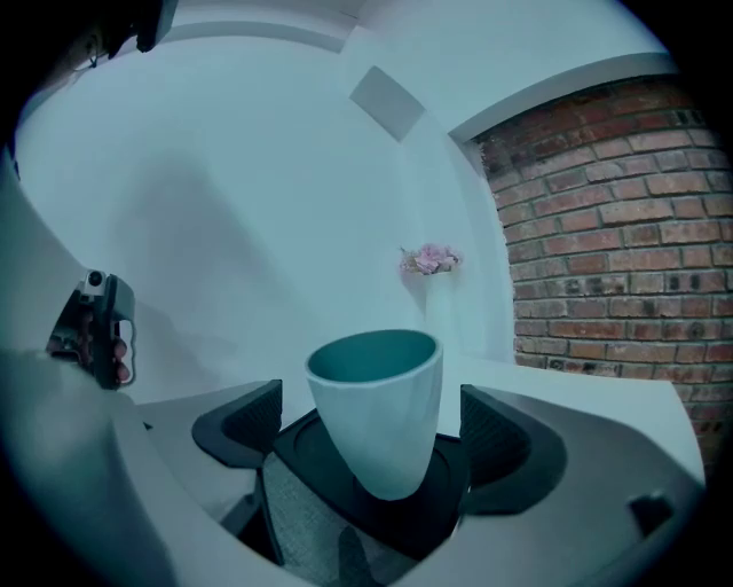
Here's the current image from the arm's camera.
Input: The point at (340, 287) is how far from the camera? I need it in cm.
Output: It's 36.0 centimeters away.
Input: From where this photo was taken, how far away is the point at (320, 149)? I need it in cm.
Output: Depth: 33.6 centimeters.
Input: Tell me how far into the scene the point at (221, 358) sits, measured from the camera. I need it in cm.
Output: About 24.4 centimeters from the camera.
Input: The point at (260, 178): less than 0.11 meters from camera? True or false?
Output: False.
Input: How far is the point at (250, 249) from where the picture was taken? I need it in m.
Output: Roughly 0.274 meters.
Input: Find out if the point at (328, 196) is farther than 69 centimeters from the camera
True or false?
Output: False.
